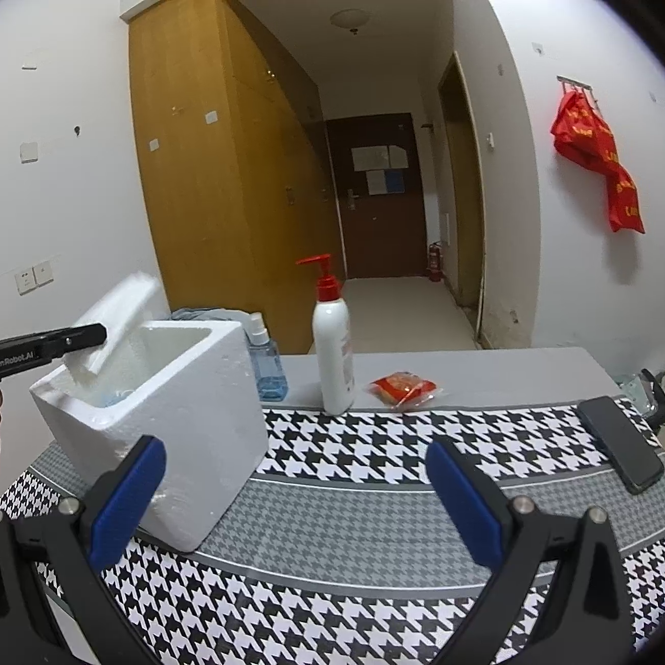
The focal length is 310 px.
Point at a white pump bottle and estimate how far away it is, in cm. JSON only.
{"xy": [333, 353], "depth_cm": 36.4}
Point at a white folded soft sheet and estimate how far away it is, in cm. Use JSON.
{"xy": [120, 317], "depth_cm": 23.8}
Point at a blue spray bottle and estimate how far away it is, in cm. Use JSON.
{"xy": [265, 368], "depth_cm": 44.0}
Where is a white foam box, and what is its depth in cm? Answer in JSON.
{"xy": [203, 425], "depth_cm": 25.0}
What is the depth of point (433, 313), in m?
2.578
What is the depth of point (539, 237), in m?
0.913
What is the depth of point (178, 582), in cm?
20.7
